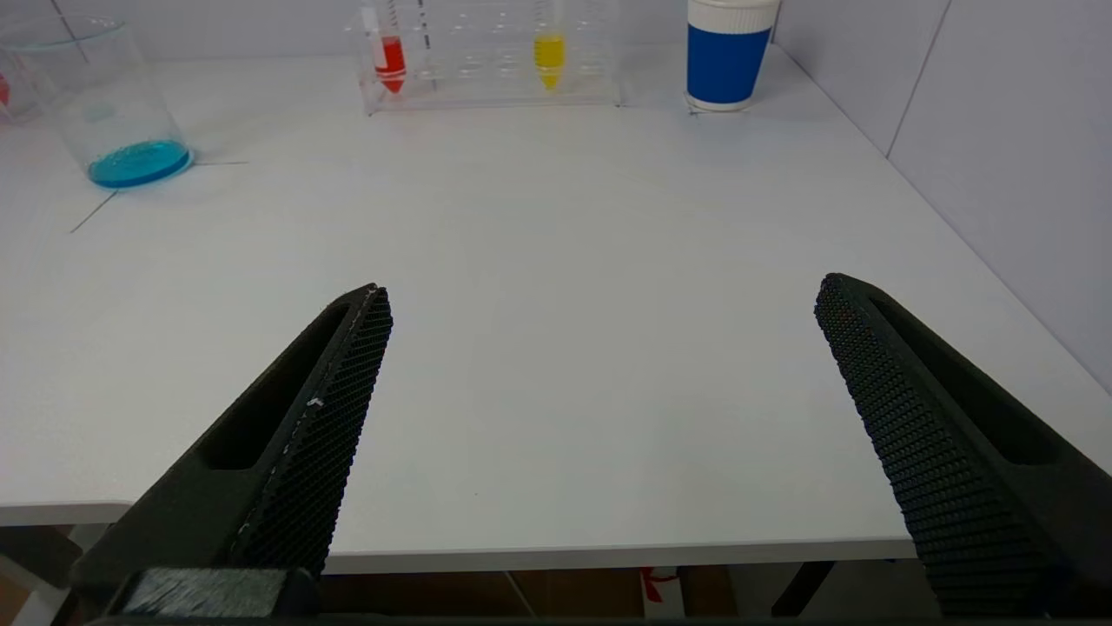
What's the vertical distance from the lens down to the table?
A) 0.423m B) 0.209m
B

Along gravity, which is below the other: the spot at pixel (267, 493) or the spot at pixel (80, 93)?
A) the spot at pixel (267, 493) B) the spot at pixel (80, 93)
B

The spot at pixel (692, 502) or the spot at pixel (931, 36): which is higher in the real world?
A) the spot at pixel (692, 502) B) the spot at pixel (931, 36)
B

